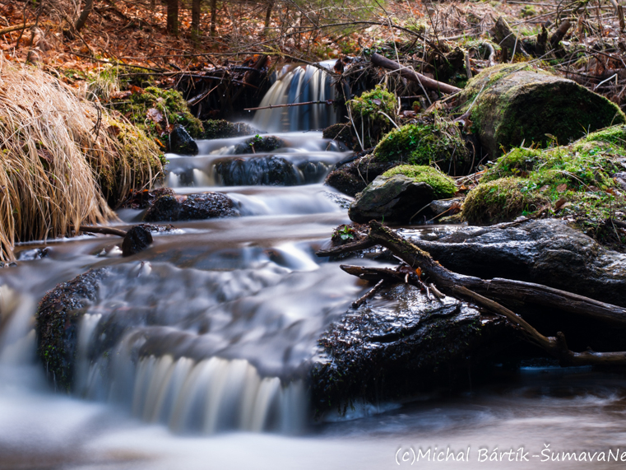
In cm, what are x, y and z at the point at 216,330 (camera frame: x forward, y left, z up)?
(299, 57, -57)

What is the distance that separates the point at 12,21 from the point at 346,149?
6.88 m

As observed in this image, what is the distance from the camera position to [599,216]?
11.5ft

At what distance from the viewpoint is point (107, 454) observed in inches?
92.9

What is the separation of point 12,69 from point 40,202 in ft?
6.27

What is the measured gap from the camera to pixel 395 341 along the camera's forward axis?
8.55 ft

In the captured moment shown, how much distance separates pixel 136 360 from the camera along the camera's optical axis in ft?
9.32

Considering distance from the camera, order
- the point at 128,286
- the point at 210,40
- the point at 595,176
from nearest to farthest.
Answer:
the point at 128,286
the point at 595,176
the point at 210,40

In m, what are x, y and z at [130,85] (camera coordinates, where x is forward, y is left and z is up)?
(8.27, 3.00, 2.46)

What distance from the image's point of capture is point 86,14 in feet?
30.8

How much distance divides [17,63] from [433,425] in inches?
241

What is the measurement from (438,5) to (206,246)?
315 inches

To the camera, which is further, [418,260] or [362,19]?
[362,19]

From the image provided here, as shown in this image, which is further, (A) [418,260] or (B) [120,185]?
(B) [120,185]

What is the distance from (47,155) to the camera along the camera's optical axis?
4.51 metres

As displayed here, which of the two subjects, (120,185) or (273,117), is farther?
(273,117)

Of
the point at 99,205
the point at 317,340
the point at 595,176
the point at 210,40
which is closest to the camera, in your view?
the point at 317,340

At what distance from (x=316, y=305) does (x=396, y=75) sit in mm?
5588

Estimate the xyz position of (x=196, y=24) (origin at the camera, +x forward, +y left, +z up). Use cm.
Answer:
(1103, 256, 460)

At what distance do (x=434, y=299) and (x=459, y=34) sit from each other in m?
8.31

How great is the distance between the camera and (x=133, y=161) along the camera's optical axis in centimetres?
581

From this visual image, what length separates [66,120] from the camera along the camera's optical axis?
5075 mm

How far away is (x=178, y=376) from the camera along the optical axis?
107 inches
